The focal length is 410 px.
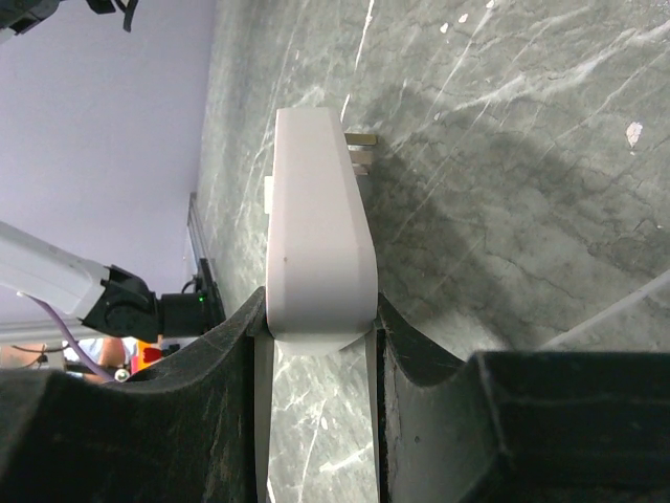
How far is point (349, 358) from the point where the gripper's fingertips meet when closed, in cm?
9.3

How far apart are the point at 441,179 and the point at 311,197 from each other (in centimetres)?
6.1

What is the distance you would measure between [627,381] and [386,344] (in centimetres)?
6.6

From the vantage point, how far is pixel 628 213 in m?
0.104

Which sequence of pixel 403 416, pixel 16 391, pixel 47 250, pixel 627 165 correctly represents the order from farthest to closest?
pixel 47 250 > pixel 627 165 > pixel 403 416 > pixel 16 391

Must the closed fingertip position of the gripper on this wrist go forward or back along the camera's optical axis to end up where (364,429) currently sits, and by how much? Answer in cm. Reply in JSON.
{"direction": "forward", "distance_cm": 6.6}

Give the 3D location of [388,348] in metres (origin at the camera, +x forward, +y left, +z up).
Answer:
(0.092, -0.010, -0.022)

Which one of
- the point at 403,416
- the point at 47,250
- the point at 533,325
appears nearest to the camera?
the point at 403,416

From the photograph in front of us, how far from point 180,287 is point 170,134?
33.9 cm

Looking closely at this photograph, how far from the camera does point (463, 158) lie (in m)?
0.156

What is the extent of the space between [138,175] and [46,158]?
133mm

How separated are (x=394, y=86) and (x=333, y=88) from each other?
2.71 inches

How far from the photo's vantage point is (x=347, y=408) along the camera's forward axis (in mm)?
233

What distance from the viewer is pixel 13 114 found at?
0.598 meters

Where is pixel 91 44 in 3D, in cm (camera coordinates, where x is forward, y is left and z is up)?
(59.1, 36.5, 29.6)

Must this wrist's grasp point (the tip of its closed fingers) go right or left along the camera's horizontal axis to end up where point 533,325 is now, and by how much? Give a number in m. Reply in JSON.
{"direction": "right", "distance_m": 0.063}

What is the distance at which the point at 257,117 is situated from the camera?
405 mm

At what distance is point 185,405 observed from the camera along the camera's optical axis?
0.061 metres

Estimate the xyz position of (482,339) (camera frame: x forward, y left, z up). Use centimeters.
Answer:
(14.6, -5.0, -3.2)

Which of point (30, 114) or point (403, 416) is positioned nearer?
point (403, 416)

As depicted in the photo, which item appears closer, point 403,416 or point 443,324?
point 403,416

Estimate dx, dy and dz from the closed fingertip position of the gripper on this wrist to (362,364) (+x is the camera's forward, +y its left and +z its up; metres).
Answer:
(0.068, -0.014, -0.044)

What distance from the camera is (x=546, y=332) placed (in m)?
0.124

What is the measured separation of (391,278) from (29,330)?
2.802ft

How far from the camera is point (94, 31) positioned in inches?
23.04

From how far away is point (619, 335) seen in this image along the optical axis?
105mm
